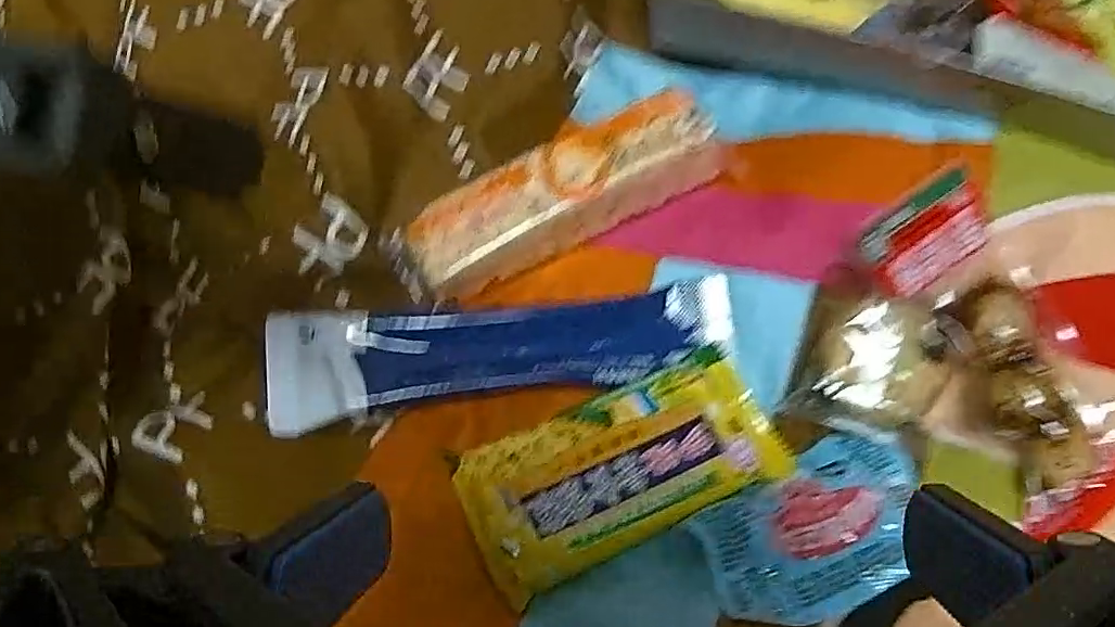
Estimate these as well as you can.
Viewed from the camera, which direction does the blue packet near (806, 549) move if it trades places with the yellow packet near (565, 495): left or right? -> left
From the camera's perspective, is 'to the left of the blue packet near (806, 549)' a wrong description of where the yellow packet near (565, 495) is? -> no
